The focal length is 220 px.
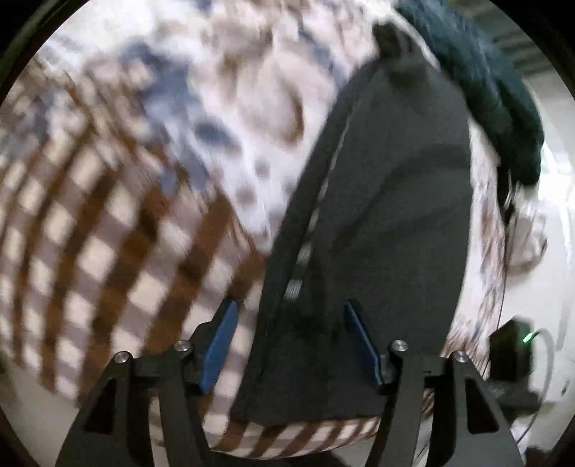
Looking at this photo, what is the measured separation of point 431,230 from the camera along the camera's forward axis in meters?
0.186

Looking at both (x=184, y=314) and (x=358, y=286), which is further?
(x=358, y=286)

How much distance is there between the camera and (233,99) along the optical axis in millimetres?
107

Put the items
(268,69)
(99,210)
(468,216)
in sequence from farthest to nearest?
1. (468,216)
2. (268,69)
3. (99,210)

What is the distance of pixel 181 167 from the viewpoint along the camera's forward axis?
9.7cm

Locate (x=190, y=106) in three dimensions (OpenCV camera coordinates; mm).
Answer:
(-53, -75, 96)

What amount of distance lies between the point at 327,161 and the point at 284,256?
7.0 centimetres

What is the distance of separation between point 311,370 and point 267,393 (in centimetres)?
3.4

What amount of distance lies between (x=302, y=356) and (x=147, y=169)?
0.468ft

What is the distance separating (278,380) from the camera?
0.411 feet

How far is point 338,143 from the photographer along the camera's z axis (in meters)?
0.145

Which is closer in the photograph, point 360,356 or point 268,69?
point 360,356

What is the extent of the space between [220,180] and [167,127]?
0.043 meters

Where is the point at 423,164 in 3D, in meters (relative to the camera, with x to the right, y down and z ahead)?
(0.140, -0.082, 0.188)

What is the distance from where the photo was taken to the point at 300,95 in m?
0.128

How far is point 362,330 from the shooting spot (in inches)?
3.58

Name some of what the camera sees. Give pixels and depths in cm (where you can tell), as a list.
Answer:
- dark garment [388,230]: 16.2 cm
- dark teal cloth [496,93]
- plush blanket [108,223]: 8.0 cm
- small black box [510,348]

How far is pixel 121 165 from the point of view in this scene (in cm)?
8.2
